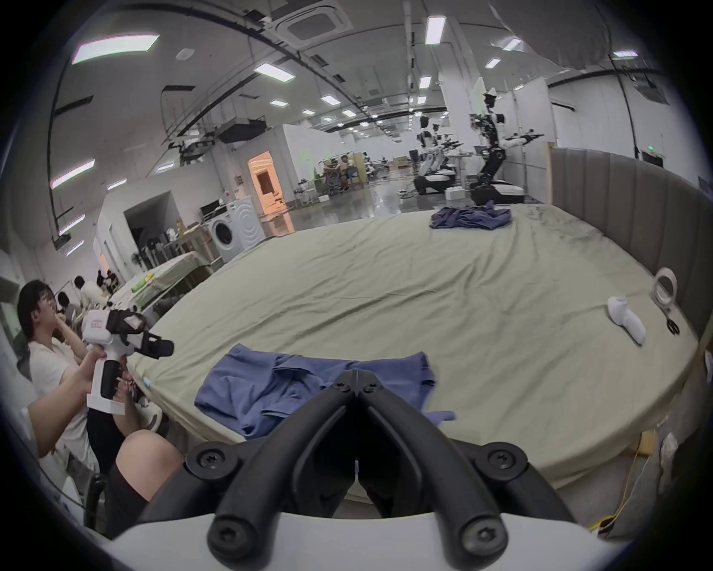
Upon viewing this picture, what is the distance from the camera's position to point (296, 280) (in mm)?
658

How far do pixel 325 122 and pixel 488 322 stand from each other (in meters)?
8.74

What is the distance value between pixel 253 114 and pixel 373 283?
8.58m

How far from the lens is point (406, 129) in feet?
20.35

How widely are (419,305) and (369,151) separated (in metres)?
7.88

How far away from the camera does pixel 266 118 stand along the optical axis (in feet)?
18.65

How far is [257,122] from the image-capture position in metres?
5.27

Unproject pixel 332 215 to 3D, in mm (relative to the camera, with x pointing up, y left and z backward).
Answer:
(1435, 472, -4103)

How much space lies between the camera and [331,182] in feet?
21.58

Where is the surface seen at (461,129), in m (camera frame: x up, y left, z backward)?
(4.245, -2.868, -4.253)

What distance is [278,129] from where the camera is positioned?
5.69 m

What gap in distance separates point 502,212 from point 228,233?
316.8 centimetres

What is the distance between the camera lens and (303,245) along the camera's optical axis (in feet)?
3.21

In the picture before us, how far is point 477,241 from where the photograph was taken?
616 millimetres

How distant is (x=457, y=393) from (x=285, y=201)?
7.90m

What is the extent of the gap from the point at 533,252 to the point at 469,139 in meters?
6.01

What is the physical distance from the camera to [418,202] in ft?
11.11

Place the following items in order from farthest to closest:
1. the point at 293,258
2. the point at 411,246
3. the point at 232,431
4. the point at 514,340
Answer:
the point at 293,258 → the point at 411,246 → the point at 514,340 → the point at 232,431

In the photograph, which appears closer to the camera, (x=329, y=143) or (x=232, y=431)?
(x=232, y=431)

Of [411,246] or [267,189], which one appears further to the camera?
[267,189]

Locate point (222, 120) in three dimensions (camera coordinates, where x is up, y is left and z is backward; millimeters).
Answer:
(5979, 4846, -5043)

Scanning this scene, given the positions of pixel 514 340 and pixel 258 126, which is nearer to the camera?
pixel 514 340

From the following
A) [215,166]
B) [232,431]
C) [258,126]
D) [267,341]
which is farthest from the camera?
[215,166]
